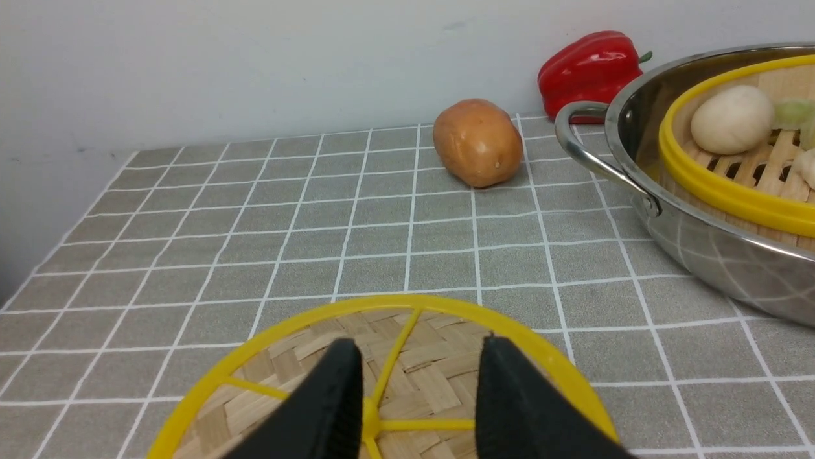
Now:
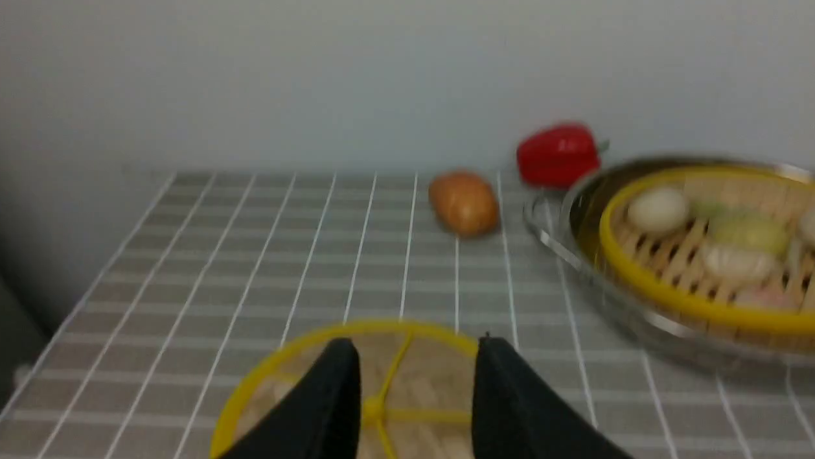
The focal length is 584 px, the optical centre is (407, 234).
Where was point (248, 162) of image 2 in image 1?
[218, 130]
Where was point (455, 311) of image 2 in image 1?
[475, 278]
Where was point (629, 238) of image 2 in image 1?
[699, 157]
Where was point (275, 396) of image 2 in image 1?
[228, 411]
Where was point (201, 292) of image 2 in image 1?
[154, 281]
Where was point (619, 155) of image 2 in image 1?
hidden
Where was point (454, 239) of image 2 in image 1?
[469, 191]
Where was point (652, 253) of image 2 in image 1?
[731, 177]
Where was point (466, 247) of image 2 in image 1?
[484, 198]
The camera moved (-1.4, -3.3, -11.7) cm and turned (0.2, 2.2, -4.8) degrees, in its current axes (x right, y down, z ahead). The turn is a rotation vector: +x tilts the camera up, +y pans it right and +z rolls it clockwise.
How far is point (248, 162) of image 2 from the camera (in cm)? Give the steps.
Match in image 1: (218, 130)
Lens distortion: small
With the camera's turn undone = (218, 130) rotated by (-0.2, -2.2, 4.8) degrees = (203, 114)
Disparity in y = 114 - 162 = -48 px
Pixels from centre = 114 - 234 = -120 px
Depth = (focal length × move down - pixels from centre × move ahead) / disparity = (584 × (-3.3) - (-120) × (-11.7)) / (-48) = (-1927.2 - 1404) / (-48) = -3331.2 / (-48) = 69.4 cm
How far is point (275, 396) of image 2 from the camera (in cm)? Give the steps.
Match in image 1: (228, 411)
Lens distortion: small
With the camera's turn undone = (228, 411) rotated by (-0.2, -2.2, 4.8) degrees = (188, 399)
Disparity in x = 188 - 275 = -87 px
Pixels from centre = 188 - 407 = -219 px
Depth = (focal length × move right - pixels from centre × move ahead) / disparity = (584 × (-1.4) - (-219) × (-11.7)) / (-87) = (-817.6 - 2562.3) / (-87) = -3379.9 / (-87) = 38.8 cm
